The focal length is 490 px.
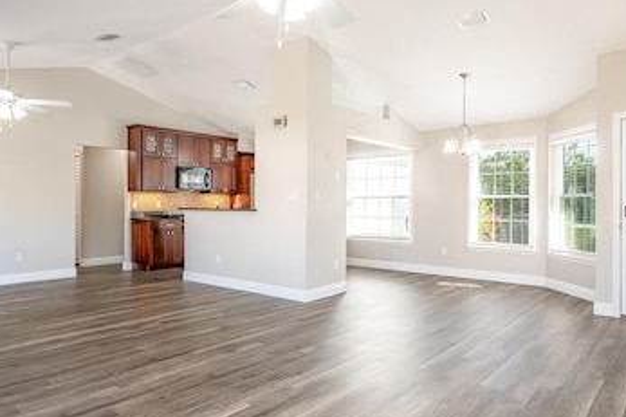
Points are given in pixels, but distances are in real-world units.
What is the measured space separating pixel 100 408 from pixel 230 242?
3940 mm

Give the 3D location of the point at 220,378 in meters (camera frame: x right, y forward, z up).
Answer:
(-0.61, 3.21, -1.12)

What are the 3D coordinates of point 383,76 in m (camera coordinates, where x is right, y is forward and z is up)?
(0.91, 6.31, 1.71)

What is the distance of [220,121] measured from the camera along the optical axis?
30.9ft

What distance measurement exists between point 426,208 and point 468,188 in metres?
0.75

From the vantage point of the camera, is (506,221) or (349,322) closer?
(349,322)

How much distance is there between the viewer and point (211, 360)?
141 inches

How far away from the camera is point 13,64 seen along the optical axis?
6358 mm

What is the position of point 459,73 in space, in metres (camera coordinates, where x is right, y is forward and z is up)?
(1.75, 5.86, 1.63)

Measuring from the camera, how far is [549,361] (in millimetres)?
3625

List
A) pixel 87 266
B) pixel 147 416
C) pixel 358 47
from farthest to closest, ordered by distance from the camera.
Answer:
pixel 87 266 → pixel 358 47 → pixel 147 416

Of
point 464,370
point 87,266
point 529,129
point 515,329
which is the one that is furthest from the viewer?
point 87,266

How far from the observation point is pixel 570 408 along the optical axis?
2798mm

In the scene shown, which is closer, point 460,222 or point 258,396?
point 258,396

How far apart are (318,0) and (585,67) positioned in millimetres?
4042

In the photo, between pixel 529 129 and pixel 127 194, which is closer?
pixel 529 129

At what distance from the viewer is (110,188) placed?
30.2ft

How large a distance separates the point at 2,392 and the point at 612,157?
5.61 m

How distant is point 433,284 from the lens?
6.99 m

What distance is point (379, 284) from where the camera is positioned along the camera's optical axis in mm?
6970

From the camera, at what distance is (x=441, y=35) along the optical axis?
4967mm

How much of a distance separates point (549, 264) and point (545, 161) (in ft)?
4.70

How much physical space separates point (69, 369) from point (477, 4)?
4.41 metres
